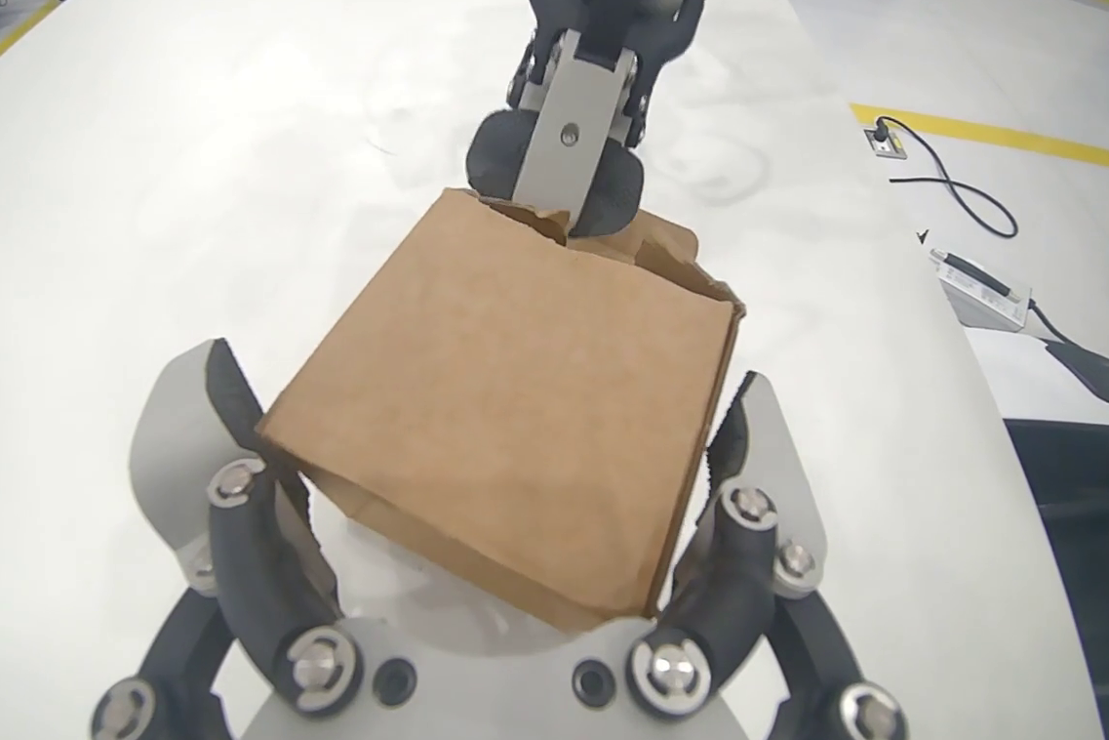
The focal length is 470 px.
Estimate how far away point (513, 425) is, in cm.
9.2
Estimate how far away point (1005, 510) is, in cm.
17.1
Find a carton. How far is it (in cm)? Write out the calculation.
Location: (508, 389)
Edges: (330, 331), (690, 485)
Apparent size = sqrt((690 - 330)**2 + (485 - 331)**2) = 392 px
Actual size ~ 8.2 cm
Distance = focal length * actual size / apparent size = 470 * 8.2 / 392 = 9.8 cm
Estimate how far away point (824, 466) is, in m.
0.18
